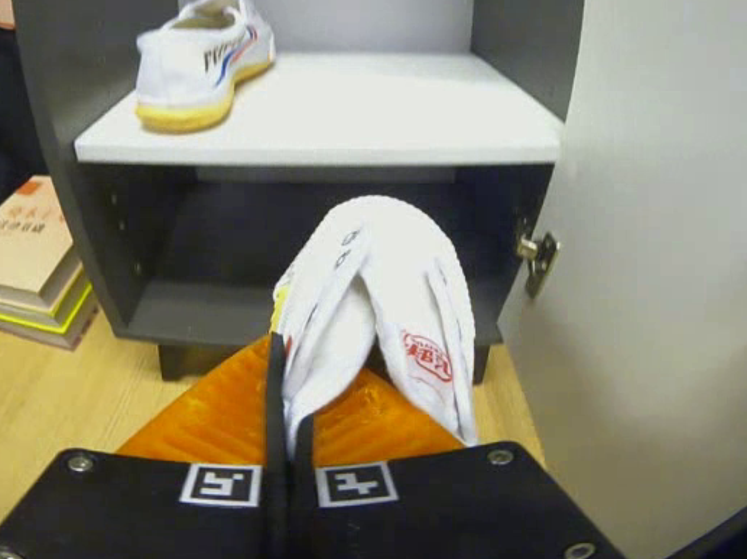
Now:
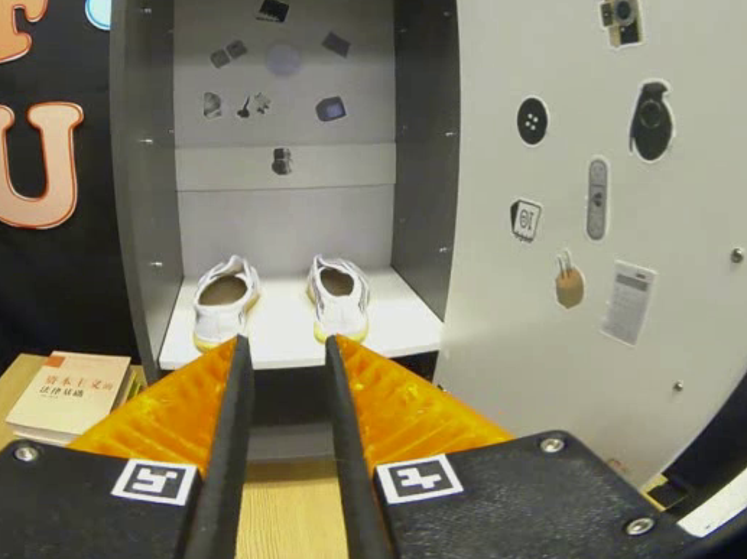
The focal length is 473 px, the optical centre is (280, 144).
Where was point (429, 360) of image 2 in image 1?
[539, 178]
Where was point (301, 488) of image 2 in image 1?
hidden
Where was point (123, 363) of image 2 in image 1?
hidden
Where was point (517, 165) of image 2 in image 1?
out of view
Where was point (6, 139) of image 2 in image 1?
out of view
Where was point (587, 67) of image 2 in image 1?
out of view
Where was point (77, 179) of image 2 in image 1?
out of view
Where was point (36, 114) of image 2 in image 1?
out of view
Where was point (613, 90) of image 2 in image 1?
out of view
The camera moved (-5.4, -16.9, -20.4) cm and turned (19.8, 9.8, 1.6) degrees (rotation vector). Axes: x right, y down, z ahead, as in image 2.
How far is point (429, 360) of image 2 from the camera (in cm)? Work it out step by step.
In image 1: (539, 178)
Lens distortion: too large to triangulate
Depth by eye ≈ 51.6 cm
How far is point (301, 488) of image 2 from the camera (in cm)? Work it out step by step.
In image 1: hidden, so can't triangulate
Depth by eye ≈ 50.0 cm
